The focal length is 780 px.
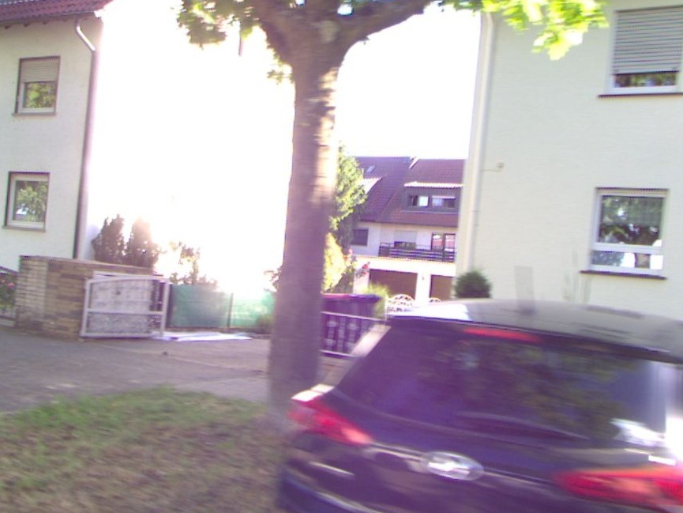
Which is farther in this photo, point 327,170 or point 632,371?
point 327,170

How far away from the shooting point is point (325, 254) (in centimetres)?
599

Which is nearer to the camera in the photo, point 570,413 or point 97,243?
point 570,413

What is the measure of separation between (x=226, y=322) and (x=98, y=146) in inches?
227

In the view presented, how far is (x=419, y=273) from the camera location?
33356mm

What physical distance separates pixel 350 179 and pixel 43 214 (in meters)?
38.5

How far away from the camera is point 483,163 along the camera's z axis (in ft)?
45.6

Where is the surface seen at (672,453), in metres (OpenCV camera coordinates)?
(1.03, 0.59, 2.45)

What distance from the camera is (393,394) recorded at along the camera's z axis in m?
2.92

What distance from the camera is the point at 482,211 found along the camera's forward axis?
1384 centimetres

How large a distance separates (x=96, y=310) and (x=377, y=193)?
51.0 metres

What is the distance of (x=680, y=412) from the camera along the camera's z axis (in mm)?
2609

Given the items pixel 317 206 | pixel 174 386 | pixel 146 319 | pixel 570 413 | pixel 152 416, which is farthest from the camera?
pixel 146 319

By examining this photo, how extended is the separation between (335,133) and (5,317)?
9.61m

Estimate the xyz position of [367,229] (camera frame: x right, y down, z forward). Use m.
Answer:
(2.00, -1.92, 60.75)

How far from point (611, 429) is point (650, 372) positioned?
29 centimetres

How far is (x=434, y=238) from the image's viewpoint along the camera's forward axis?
5795cm

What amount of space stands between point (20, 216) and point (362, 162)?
4816 centimetres

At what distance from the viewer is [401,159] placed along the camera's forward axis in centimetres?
6543

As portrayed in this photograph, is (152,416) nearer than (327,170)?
No

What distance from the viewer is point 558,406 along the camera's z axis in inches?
105

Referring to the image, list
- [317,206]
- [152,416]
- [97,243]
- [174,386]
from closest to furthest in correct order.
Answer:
[317,206] → [152,416] → [174,386] → [97,243]

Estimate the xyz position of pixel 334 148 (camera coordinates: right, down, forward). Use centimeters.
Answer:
(-6, -79, 599)
